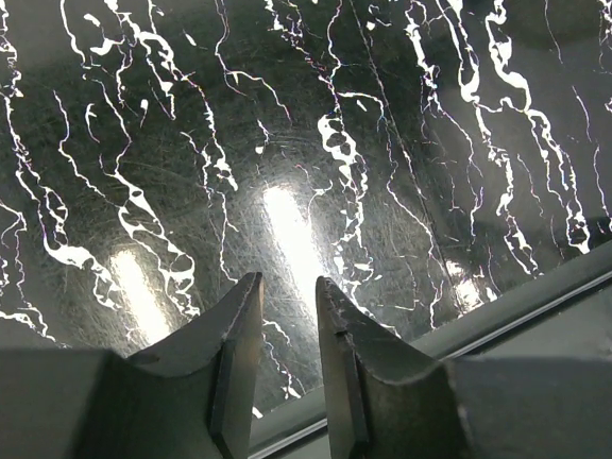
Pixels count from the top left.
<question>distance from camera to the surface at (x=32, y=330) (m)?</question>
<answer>0.290 m</answer>
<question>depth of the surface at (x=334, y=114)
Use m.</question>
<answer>0.332 m</answer>
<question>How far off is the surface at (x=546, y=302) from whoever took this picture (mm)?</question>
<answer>386 mm</answer>
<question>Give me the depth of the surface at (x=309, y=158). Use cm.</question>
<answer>33.0 cm</answer>
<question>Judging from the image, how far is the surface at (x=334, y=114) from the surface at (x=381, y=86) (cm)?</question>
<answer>4.7 cm</answer>
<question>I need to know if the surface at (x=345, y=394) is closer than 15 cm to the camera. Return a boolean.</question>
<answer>true</answer>
